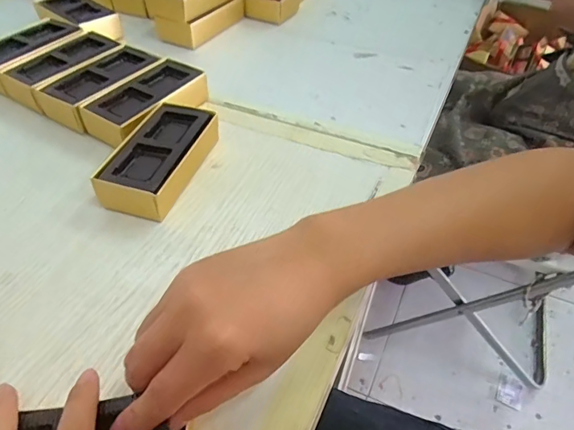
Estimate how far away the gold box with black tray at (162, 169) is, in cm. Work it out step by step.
Endpoints: (191, 107), (118, 211)
Physical size ≈ 10.8 cm
Size in the image = √((191 − 118)² + (211 − 107)²) = 127 px
Focal length ≈ 460 px
Depth = focal length × physical size / size in the image = 460 × 10.8 / 127 = 39.1 cm
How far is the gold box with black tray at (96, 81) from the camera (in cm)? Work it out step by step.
Endpoints: (47, 116), (160, 57)
Physical size ≈ 13.0 cm
Size in the image = √((160 − 47)² + (116 − 57)²) = 127 px
Depth = focal length × physical size / size in the image = 460 × 13.0 / 127 = 47.1 cm
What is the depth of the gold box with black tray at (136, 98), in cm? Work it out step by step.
Endpoints: (85, 130), (203, 71)
Physical size ≈ 13.0 cm
Size in the image = √((203 − 85)² + (130 − 71)²) = 132 px
Depth = focal length × physical size / size in the image = 460 × 13.0 / 132 = 45.3 cm
